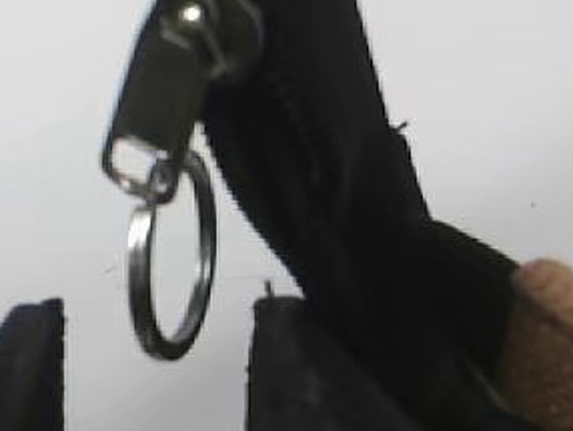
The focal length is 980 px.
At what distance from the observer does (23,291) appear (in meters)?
0.409

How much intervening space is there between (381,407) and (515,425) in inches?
1.72

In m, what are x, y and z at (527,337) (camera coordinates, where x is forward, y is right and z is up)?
(0.136, 0.031, -0.016)

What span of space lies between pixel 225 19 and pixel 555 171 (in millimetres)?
301

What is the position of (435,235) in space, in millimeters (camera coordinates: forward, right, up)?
(141, 21, -3)

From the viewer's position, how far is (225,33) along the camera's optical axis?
0.105 metres

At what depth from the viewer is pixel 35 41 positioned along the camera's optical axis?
0.535m

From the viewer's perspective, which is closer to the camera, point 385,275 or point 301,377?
point 301,377

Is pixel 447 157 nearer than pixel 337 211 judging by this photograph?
No

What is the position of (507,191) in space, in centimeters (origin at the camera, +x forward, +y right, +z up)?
(38.4, 8.2, 0.9)

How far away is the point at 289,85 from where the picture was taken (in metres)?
0.110

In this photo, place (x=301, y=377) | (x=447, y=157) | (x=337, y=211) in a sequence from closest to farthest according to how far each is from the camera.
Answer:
(x=301, y=377), (x=337, y=211), (x=447, y=157)

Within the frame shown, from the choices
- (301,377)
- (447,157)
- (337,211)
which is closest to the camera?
(301,377)

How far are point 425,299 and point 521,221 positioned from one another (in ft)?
0.799

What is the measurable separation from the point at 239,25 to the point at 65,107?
1.309 feet

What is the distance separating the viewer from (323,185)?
11.8cm

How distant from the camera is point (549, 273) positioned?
13.4cm

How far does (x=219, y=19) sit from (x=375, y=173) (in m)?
0.031

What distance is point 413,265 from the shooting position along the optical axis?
0.136m

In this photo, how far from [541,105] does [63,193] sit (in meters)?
0.210

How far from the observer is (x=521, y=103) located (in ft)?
1.356

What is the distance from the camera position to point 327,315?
0.128 metres
